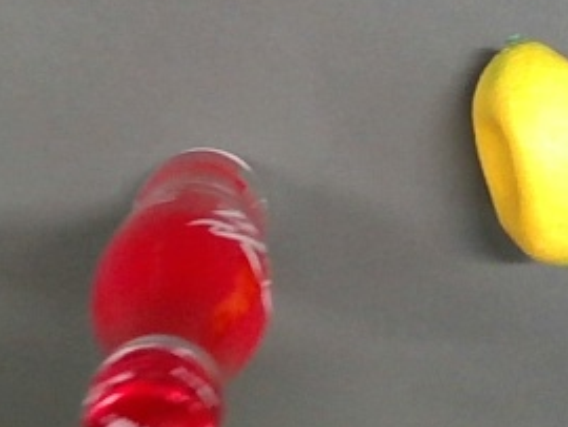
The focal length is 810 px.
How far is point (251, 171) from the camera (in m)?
0.329
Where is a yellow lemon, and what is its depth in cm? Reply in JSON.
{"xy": [539, 114], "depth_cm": 28.4}
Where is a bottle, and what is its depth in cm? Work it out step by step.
Pixel: (184, 268)
Opposite edges: (92, 316), (264, 329)
Span in the image = √((264 − 92)² + (329 − 316)²) = 172 px
Actual span ≈ 4.5 cm
Depth = focal length × actual span / span in the image = 810 × 4.5 / 172 = 21.2 cm
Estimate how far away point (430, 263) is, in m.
0.337
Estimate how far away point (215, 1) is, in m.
0.317
